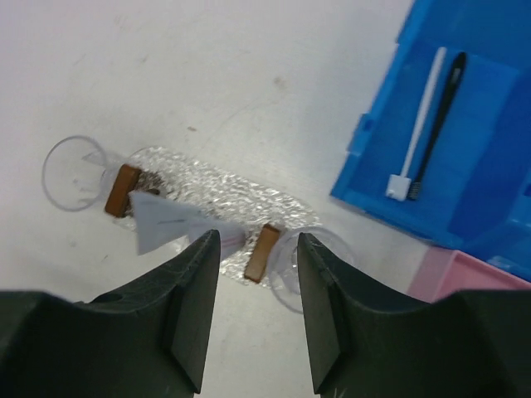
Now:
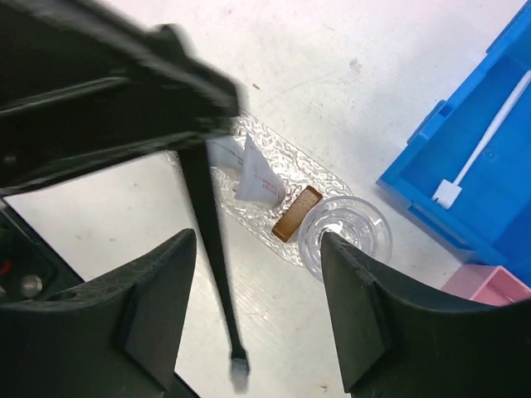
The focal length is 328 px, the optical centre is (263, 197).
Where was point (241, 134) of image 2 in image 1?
[190, 180]
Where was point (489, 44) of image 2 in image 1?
[398, 33]
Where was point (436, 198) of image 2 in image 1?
[389, 194]
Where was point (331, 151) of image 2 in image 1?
[280, 173]
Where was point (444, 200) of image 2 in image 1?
[397, 193]
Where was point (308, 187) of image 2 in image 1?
[266, 225]
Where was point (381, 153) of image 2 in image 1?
[327, 163]
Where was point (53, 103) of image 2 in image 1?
moved
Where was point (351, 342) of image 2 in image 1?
on the gripper
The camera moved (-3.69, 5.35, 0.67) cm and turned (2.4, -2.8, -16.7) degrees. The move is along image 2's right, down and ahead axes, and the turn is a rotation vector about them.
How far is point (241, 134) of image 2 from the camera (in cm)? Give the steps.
Same point in image 1: (190, 180)
Lens distortion: small
Without the rotation = (190, 180) rotated by (-2.4, 2.8, 16.7) degrees = (212, 176)
Shift in y = 176 - 134 = 42 px
Pixels from centre = 176 - 197 = -21 px
Depth = (focal length · move down - pixels from centre · move ahead) / shift = (328 · 5.35 - (-21) · 0.67) / 42 = (1754.8 - (-14.07)) / 42 = 1768.87 / 42 = 42.1 cm
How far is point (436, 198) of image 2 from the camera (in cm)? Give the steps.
Same point in image 1: (389, 194)
Lens distortion: small
Without the rotation = (389, 194) rotated by (-2.4, 2.8, 16.7) degrees = (401, 247)
Shift in y = 247 - 198 = 49 px
Pixels from centre = 247 - 197 = 50 px
Depth = (focal length · move down - pixels from centre · move ahead) / shift = (328 · 5.35 - 50 · 0.67) / 49 = (1754.8 - 33.5) / 49 = 1721.3 / 49 = 35.1 cm
